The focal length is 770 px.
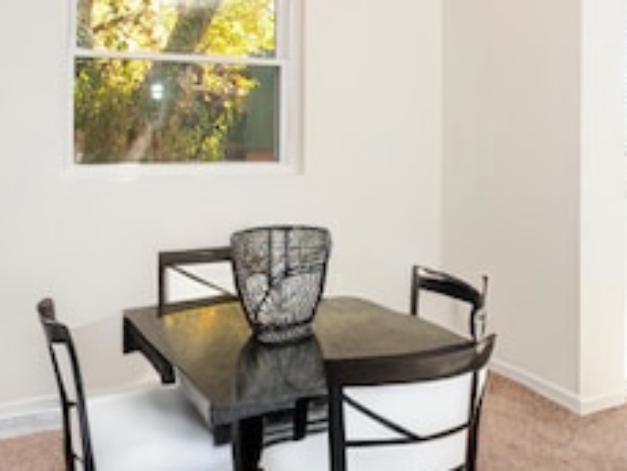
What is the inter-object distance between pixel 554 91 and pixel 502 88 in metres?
0.36

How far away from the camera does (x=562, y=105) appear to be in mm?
3659

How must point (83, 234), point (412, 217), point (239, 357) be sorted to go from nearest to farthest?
1. point (239, 357)
2. point (83, 234)
3. point (412, 217)

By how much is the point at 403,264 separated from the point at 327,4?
59.9 inches

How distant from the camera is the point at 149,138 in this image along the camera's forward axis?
375 centimetres

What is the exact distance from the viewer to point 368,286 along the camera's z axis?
14.3 feet

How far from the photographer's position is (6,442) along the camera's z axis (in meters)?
3.33

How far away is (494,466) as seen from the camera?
3240 mm

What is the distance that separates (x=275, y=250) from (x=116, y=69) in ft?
5.52

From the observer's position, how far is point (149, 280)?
3.75 meters

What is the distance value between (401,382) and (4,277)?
227cm

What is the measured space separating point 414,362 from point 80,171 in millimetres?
2283

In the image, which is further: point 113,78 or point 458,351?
point 113,78

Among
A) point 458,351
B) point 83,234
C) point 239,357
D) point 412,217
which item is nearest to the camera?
point 458,351

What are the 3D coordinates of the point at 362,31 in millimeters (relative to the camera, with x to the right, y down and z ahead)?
(268, -1133, 4131)

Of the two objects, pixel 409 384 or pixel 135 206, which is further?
pixel 135 206

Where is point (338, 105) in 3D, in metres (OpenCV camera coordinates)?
(0.13, -0.72, 4.12)

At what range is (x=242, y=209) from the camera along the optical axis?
3920 mm

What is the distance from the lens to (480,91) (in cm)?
415

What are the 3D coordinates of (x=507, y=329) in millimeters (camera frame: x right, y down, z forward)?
(983, 448, 4142)

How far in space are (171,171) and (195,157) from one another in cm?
17

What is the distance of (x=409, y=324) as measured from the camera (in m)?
2.72

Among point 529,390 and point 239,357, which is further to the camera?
point 529,390
